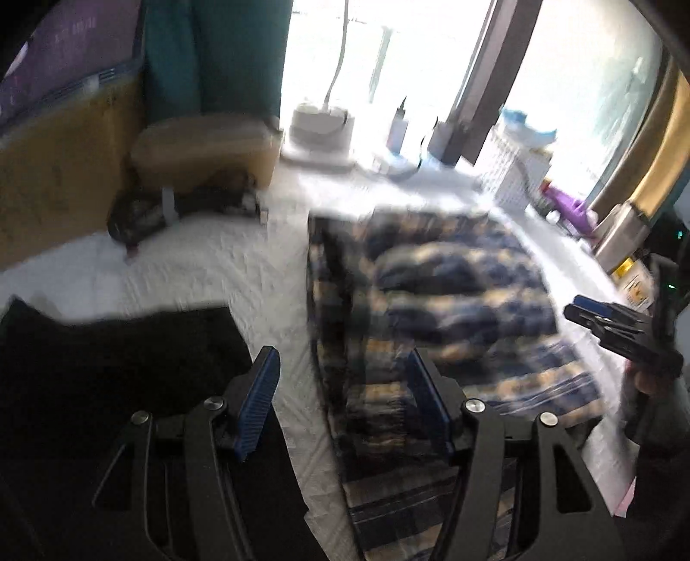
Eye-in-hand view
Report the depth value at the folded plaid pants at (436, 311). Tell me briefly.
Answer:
The camera is 6.4 inches from the folded plaid pants at (436, 311).
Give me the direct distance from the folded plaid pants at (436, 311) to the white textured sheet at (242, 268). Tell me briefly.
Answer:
About 5.7 inches.
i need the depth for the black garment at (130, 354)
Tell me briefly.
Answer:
Somewhere near 4.4 inches.
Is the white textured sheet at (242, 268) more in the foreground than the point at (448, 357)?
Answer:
No
